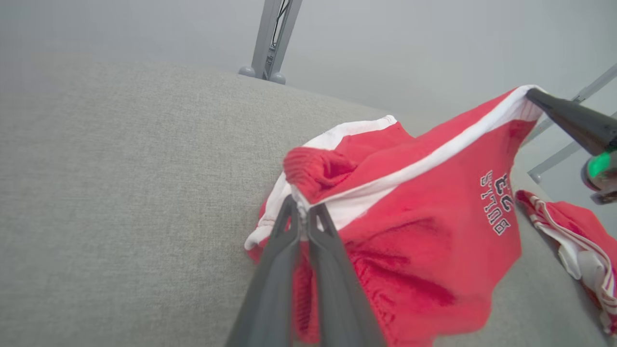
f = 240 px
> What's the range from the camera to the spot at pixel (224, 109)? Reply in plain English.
From the lens, the spot at pixel (224, 109) is about 24.2 cm away.
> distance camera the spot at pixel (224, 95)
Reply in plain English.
The spot at pixel (224, 95) sits 26.2 cm from the camera.
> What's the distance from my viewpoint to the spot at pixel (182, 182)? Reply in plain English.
The spot at pixel (182, 182) lies at roughly 16.9 cm from the camera.
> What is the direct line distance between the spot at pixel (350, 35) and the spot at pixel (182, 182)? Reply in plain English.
Straight-line distance, the spot at pixel (350, 35) to the spot at pixel (182, 182): 54.9 cm.
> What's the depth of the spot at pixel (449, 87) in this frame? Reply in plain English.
From the lens, the spot at pixel (449, 87) is about 71.5 cm away.
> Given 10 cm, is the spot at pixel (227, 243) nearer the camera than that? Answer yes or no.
no
